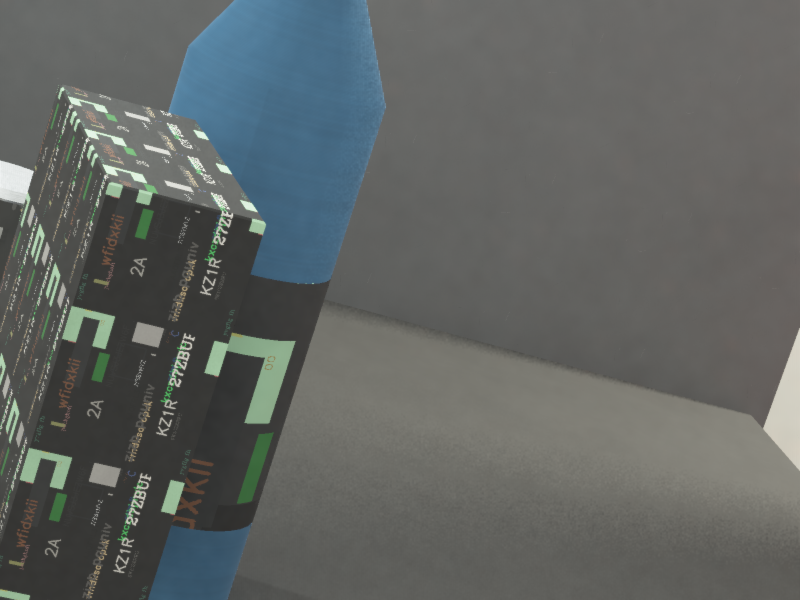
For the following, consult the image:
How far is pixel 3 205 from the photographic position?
1303 millimetres

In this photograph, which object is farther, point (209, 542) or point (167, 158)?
point (209, 542)

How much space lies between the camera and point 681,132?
1.851m

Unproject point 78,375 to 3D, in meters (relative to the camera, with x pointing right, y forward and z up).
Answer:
(-0.114, 0.978, -0.027)

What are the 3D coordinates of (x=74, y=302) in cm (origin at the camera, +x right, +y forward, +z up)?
(-11.5, 97.0, -0.1)

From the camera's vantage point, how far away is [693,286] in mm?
1883

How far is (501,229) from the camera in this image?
1.850 metres

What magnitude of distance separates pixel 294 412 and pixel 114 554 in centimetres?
55.9

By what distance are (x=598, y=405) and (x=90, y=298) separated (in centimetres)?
86.7

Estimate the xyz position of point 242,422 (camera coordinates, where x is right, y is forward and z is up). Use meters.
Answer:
(-0.067, 1.170, -0.052)

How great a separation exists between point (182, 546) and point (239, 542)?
1.33 inches

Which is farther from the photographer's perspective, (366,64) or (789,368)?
(789,368)

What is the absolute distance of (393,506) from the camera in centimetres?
144.5

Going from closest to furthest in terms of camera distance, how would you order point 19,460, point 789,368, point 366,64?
point 19,460, point 366,64, point 789,368

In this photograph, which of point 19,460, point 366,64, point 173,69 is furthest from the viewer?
point 173,69

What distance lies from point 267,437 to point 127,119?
175mm

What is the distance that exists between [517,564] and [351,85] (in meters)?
0.363

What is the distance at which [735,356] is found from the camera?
1901mm

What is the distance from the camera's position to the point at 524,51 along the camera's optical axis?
5.969ft

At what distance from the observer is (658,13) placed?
71.89 inches

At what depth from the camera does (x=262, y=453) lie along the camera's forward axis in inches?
46.73

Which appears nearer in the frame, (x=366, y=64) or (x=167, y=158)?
(x=167, y=158)

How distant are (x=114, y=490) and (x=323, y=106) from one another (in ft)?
0.711
